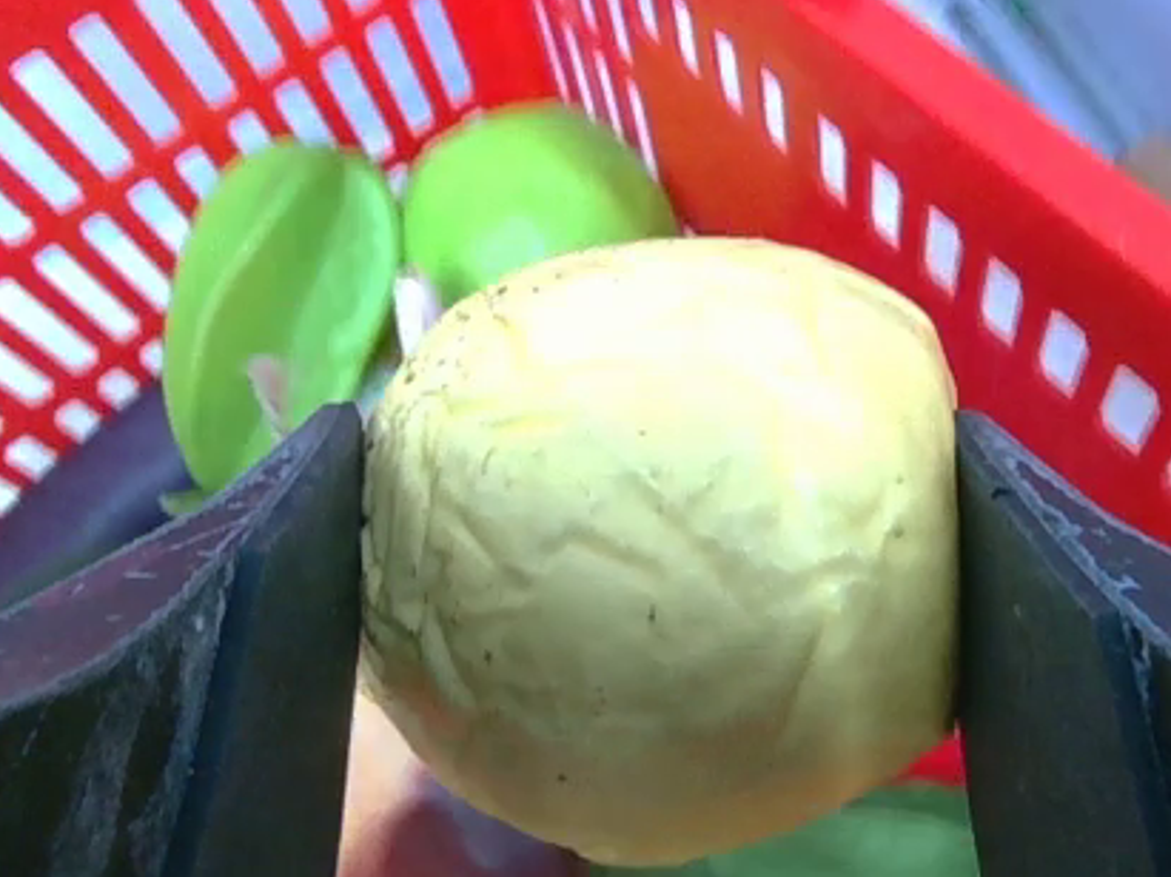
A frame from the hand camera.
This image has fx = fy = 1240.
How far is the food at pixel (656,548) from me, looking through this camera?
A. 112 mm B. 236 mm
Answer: A
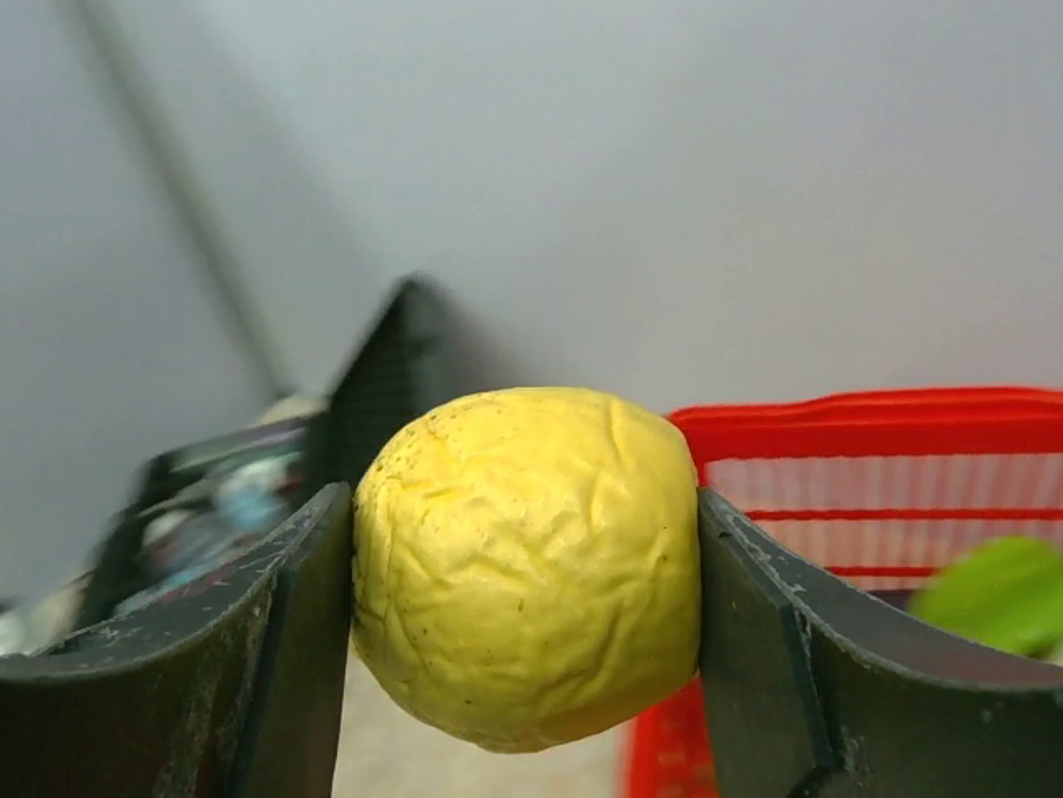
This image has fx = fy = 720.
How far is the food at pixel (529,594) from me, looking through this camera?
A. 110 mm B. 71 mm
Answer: A
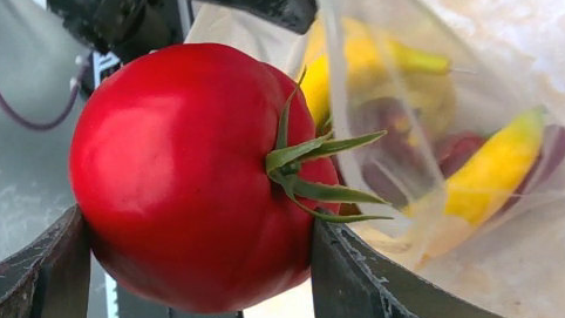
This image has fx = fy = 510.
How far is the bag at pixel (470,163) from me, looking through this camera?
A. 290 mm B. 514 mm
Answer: A
